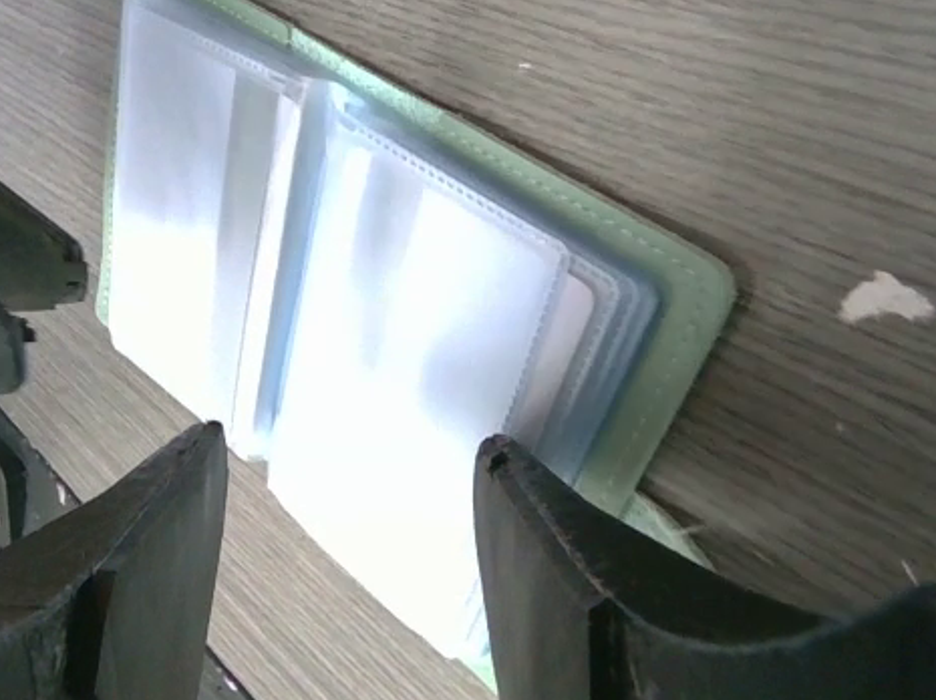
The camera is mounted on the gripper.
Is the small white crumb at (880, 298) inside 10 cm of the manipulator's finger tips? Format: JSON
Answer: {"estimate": true}
